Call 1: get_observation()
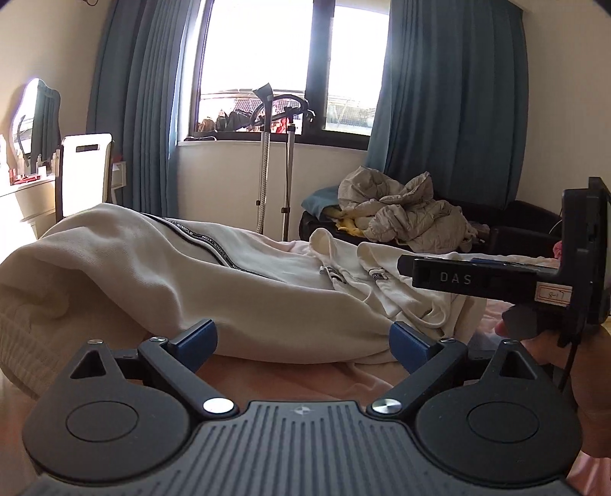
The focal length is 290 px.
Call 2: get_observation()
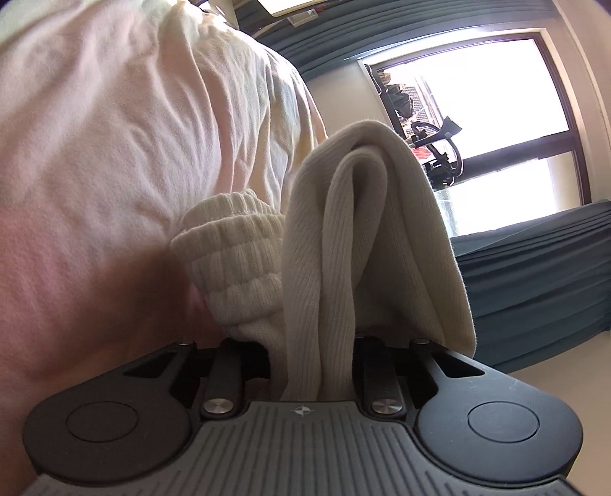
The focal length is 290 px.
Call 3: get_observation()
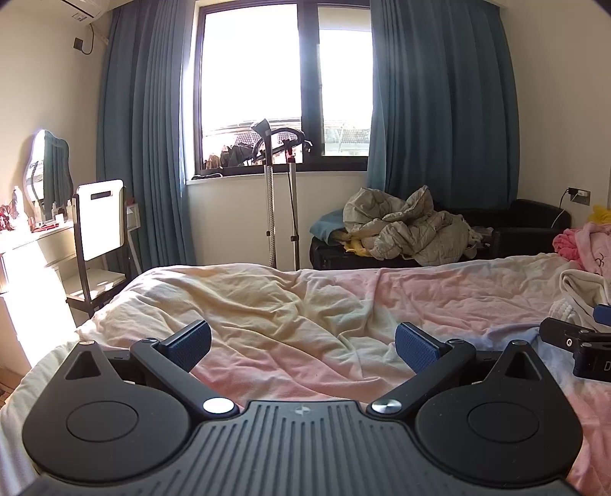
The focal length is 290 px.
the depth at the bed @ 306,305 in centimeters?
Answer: 52 centimetres
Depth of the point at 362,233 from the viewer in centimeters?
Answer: 139 centimetres
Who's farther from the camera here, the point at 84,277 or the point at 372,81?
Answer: the point at 372,81
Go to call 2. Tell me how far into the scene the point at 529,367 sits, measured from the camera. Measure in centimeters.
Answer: 158 centimetres
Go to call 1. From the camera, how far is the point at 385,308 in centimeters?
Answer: 35 centimetres
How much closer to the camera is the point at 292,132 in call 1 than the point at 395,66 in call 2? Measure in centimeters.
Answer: 20 centimetres
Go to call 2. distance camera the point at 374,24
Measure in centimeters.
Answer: 115 centimetres
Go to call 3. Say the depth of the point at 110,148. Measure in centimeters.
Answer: 154 centimetres
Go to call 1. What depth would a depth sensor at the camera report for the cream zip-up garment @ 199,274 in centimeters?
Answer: 26 centimetres
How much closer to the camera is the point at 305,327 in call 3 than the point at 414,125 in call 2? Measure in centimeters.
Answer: 82 centimetres
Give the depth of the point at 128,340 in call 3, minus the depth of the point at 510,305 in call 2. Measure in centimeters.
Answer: -114 centimetres
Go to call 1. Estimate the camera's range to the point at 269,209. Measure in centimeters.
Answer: 163 centimetres
